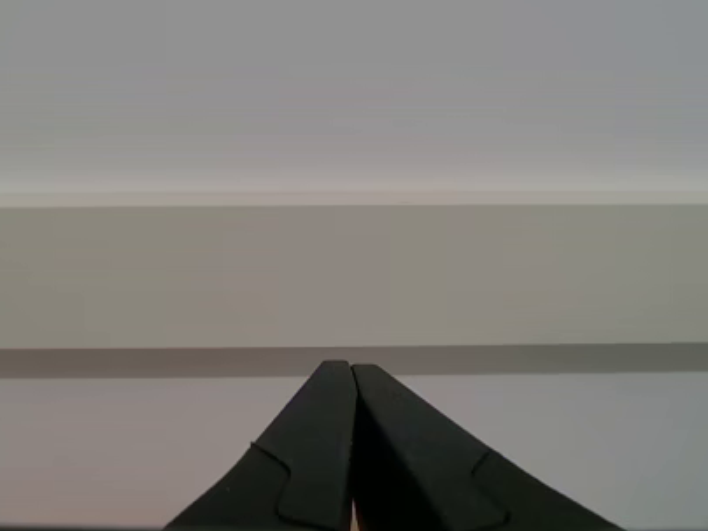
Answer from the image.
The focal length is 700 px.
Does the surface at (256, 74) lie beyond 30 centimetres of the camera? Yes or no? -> yes
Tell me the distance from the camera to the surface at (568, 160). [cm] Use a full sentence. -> The surface at (568, 160) has a depth from the camera of 43.4 centimetres.
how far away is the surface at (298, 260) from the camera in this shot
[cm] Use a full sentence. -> Measured from the camera, the surface at (298, 260) is 42.8 centimetres away.
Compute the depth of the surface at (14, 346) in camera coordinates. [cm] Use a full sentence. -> The distance from the camera to the surface at (14, 346) is 43.4 centimetres.
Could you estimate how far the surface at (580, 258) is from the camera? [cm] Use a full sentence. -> In camera coordinates, the surface at (580, 258) has a depth of 44.4 centimetres.
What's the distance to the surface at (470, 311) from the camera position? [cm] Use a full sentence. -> Looking through the camera, the surface at (470, 311) is about 45.4 centimetres away.
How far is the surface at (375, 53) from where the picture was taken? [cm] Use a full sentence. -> The camera sees the surface at (375, 53) at a depth of 39.7 centimetres.
